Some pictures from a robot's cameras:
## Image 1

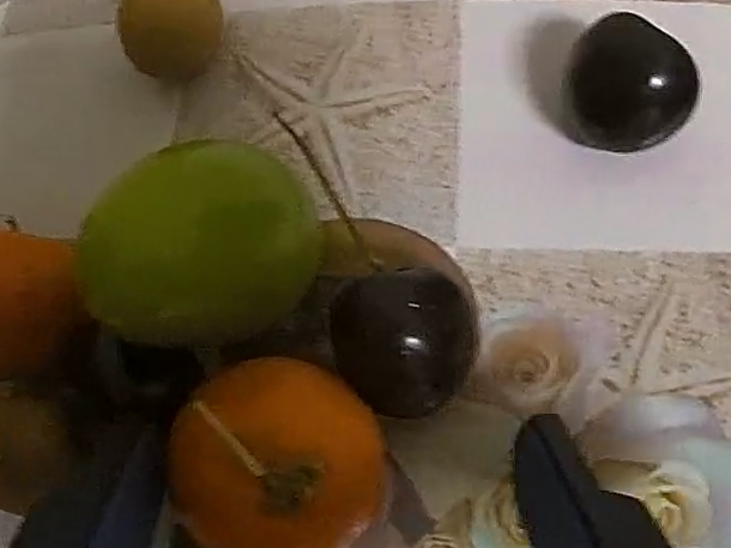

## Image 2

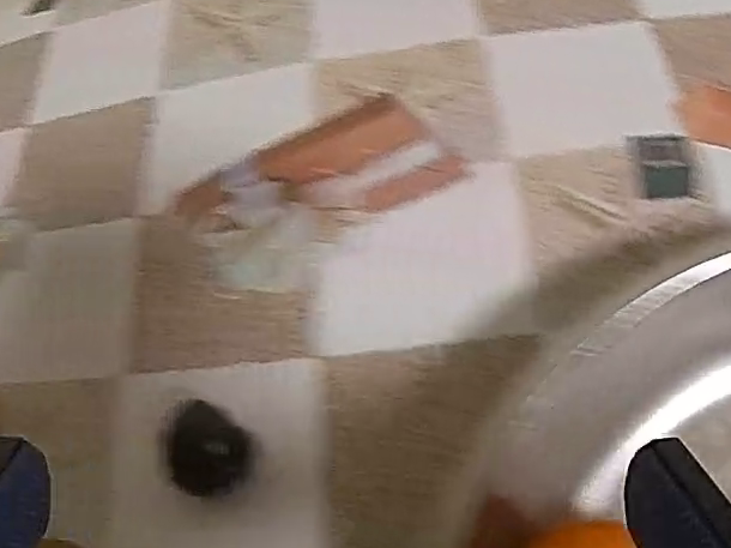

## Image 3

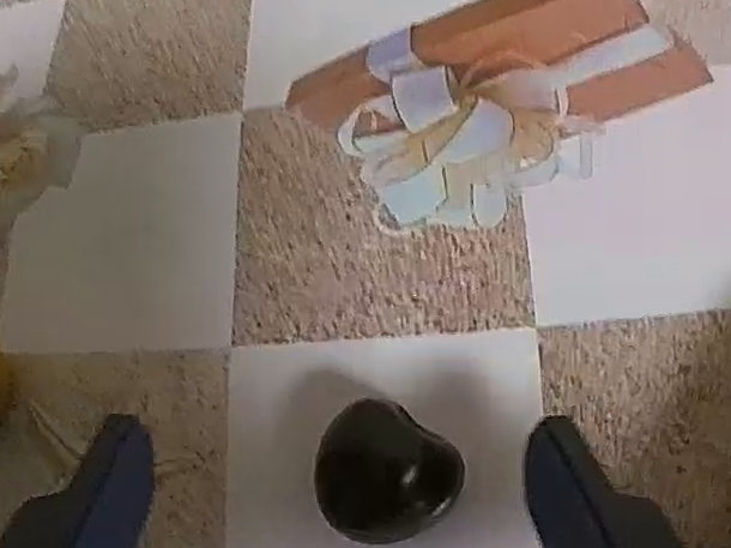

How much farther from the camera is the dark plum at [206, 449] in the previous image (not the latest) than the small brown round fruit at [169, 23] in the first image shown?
36 mm

